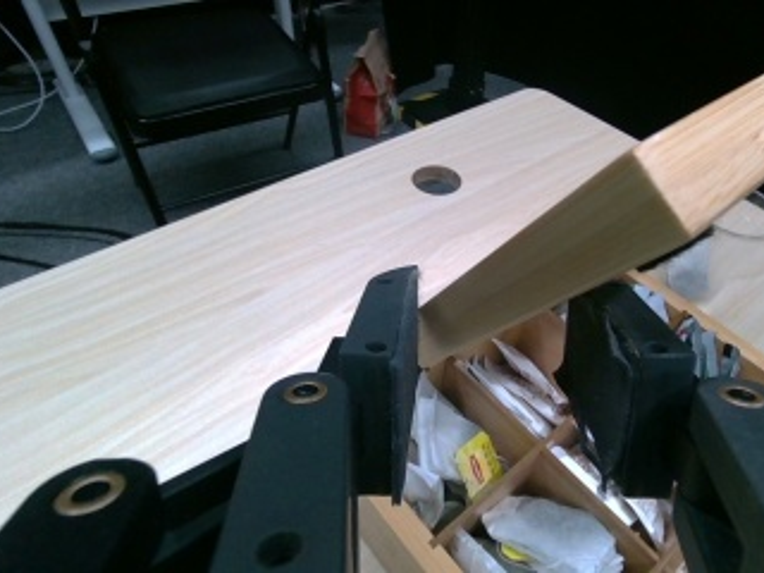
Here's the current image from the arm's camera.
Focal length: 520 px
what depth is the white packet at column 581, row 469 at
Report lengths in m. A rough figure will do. 0.26 m.
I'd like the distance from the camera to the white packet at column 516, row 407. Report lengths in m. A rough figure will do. 0.29 m.
